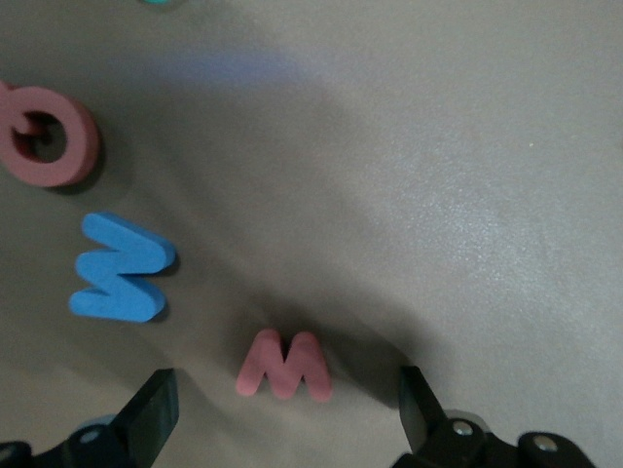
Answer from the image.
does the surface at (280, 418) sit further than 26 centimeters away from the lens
no

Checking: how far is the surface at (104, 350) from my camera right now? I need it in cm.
14.7

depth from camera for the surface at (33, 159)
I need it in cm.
12.9

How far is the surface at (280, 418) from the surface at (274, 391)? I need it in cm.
1.9

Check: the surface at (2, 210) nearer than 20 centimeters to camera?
yes

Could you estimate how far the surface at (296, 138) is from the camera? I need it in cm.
13.1

